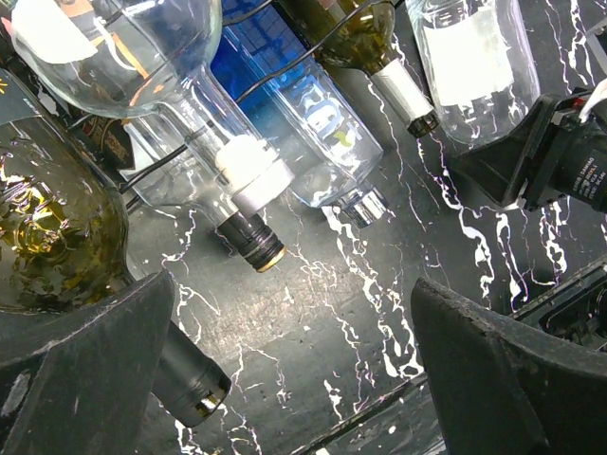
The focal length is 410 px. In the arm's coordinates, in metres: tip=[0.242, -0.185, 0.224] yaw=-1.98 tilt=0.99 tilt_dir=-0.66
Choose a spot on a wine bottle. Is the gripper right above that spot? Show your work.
Wine bottle: pixel (13, 218)
Where the gripper would land: (203, 267)
Gap right in the picture ~ -0.096 m
Gap up in the picture ~ 0.023 m
Picture right, in the arm's axes = (cos(yaw), sin(yaw)) = (cos(-1.98), sin(-1.98)) = (-0.398, -0.917)
Picture up, in the arm's axes = (-sin(yaw), cos(yaw)) = (0.917, -0.398)
Move = gap right * picture right + gap up * picture up = -0.096 * (-0.398, -0.917) + 0.023 * (0.917, -0.398) = (0.059, 0.079) m
Target = tip + move = (0.242, -0.185) + (0.059, 0.079) = (0.301, -0.106) m
Length of the move = sqrt(0.059**2 + 0.079**2) = 0.099 m
Lined up (within 0.02 m)? 0.099 >= 0.02, so no
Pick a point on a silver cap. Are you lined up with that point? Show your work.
Silver cap: pixel (365, 210)
Where the gripper would land: (203, 267)
Gap right in the picture ~ 0.118 m
Gap up in the picture ~ 0.046 m
Picture right, in the arm's axes = (cos(yaw), sin(yaw)) = (cos(-1.98), sin(-1.98)) = (-0.398, -0.917)
Picture up, in the arm's axes = (-sin(yaw), cos(yaw)) = (0.917, -0.398)
Move = gap right * picture right + gap up * picture up = 0.118 * (-0.398, -0.917) + 0.046 * (0.917, -0.398) = (-0.005, -0.127) m
Target = tip + move = (0.242, -0.185) + (-0.005, -0.127) = (0.237, -0.312) m
Length of the move = sqrt((-0.005)**2 + (-0.127)**2) = 0.127 m
Lined up (within 0.02 m)? 0.127 >= 0.02, so no
